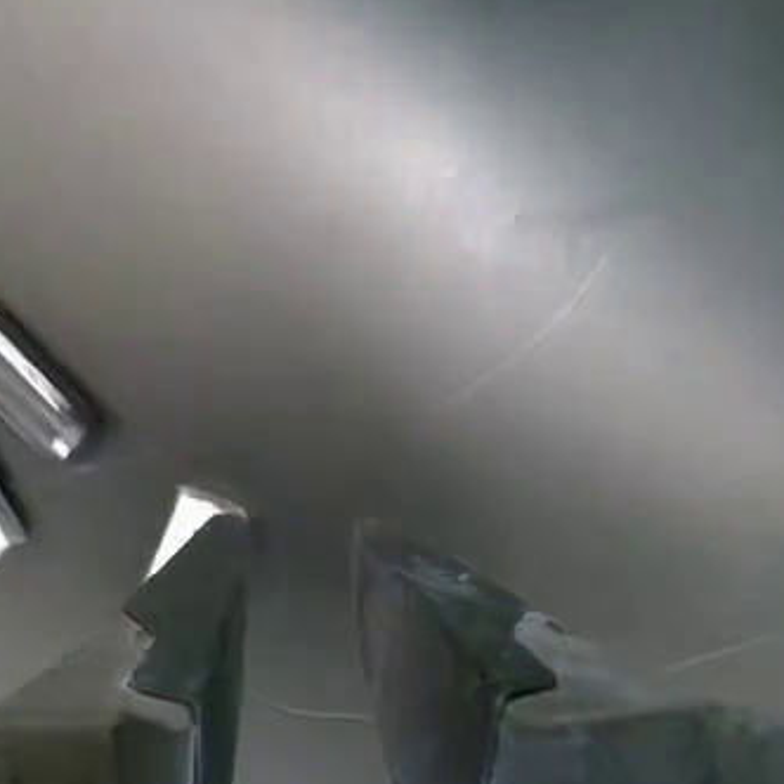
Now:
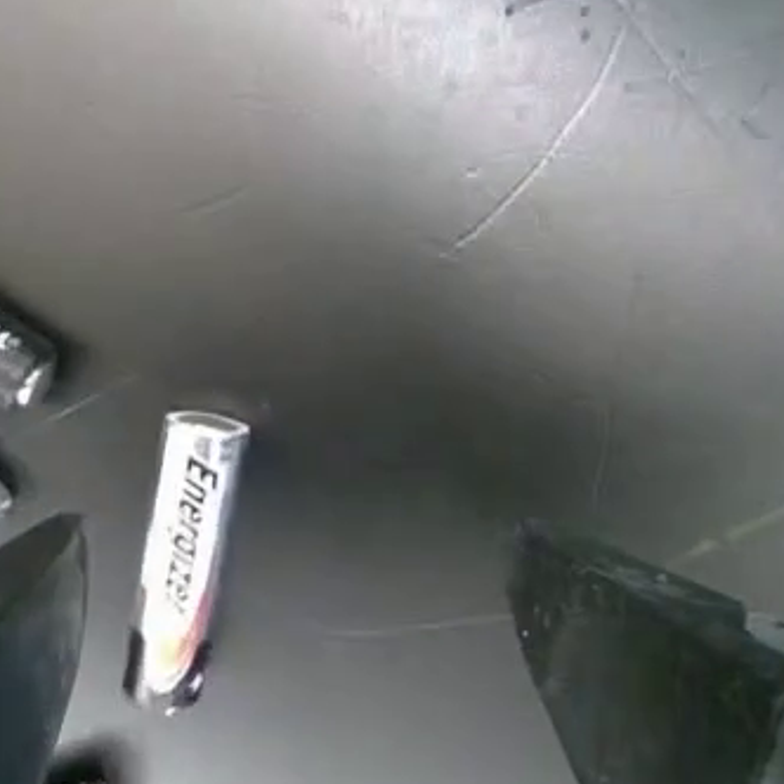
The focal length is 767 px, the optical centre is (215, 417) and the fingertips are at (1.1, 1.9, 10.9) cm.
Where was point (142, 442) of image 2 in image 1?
[152, 508]
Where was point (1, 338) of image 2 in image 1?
[55, 398]
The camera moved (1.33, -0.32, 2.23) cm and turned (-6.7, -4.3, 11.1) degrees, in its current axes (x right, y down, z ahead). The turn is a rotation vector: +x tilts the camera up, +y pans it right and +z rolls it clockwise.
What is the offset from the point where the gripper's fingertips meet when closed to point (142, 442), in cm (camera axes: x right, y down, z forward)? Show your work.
Match in image 1: (152, 508)
Lens distortion: small
Corrected for the turn = (152, 508) rotated by (6.7, 4.3, -11.1) degrees = (220, 423)
Shift in x = 220 - 142 = 78 px
Pixels from centre = 220 - 215 = 5 px
Depth = (focal length * move right - pixels from centre * move ahead) / shift = (767 * 1.33 - 5 * 2.23) / 78 = (1020.11 - 11.15) / 78 = 1008.96 / 78 = 12.9 cm
Right of the camera = (x - centre x) * depth / focal length = (142 - 215) * 12.9 / 767 = -1.2 cm
Down from the camera = (y - centre y) * depth / focal length = (442 - 417) * 12.9 / 767 = 0.4 cm
Offset = (right, down, depth) - fingertips = (-1.2, 0.4, 12.9) - (1.1, 1.9, 10.9) = (-2.3, -1.5, 2.0) cm
Between the fingers? no
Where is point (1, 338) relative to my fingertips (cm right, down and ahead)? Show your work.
Match in image 1: (55, 398)
Lens distortion: small
Corrected for the turn = (55, 398) rotated by (6.7, 4.3, -11.1) degrees = (104, 335)
Shift in x = 104 - 1 = 103 px
Pixels from centre = 104 - 215 = -111 px
Depth = (focal length * move right - pixels from centre * move ahead) / shift = (767 * 1.33 - (-111) * 2.23) / 103 = (1020.11 - (-247.53)) / 103 = 1267.64 / 103 = 12.3 cm
Right of the camera = (x - centre x) * depth / focal length = (1 - 215) * 12.3 / 767 = -3.4 cm
Down from the camera = (y - centre y) * depth / focal length = (338 - 417) * 12.3 / 767 = -1.3 cm
Offset = (right, down, depth) - fingertips = (-3.4, -1.3, 12.3) - (1.1, 1.9, 10.9) = (-4.5, -3.2, 1.4) cm
Between the fingers? no
